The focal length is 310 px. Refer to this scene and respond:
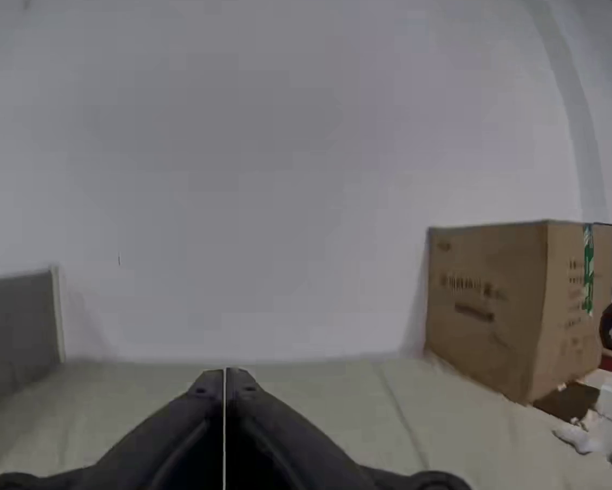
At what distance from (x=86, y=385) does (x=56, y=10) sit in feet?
6.474

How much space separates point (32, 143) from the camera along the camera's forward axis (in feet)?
3.075

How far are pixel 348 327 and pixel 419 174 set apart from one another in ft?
2.315

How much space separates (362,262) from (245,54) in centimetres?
100.2

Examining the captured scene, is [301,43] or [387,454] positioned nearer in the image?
[387,454]

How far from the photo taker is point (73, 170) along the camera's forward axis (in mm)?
985

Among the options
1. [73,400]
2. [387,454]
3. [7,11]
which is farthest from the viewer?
[7,11]

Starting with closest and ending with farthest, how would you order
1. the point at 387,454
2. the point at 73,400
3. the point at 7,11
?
the point at 387,454, the point at 73,400, the point at 7,11

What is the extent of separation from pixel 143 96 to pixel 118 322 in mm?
949

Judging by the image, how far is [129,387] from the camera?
943 millimetres

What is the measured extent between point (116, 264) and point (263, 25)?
1.244 meters

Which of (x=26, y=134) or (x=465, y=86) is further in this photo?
(x=465, y=86)

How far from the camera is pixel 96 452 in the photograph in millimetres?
503

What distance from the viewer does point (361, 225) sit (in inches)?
48.31

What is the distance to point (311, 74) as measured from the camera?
1.213m

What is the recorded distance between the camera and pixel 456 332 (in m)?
1.108

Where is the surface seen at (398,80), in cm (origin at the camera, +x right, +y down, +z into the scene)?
(47.1, -74.8, 129.5)

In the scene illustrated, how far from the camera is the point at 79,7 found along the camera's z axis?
0.998 metres

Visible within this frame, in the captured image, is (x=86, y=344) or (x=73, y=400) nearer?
(x=73, y=400)

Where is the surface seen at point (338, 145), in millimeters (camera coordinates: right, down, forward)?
(144, -399, 1222)

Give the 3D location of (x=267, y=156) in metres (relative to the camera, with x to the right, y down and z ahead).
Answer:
(-0.142, -0.345, 1.159)

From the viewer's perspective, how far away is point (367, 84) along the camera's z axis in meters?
1.262

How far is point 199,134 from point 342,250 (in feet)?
2.367
